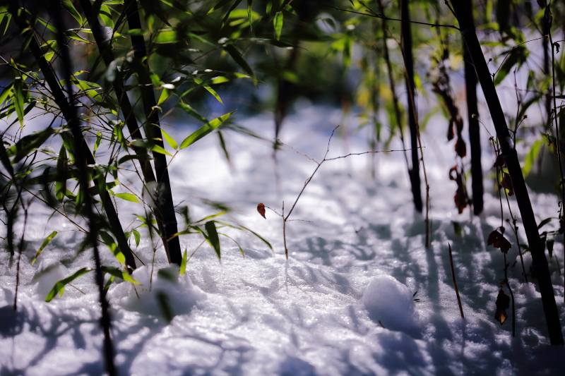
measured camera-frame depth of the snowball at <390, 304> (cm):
75.2
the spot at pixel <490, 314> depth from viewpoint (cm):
76.9
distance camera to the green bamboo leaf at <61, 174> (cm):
64.8
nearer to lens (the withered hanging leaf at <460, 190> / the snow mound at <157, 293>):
snow mound
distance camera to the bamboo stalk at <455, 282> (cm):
72.1
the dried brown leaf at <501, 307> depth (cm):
69.7
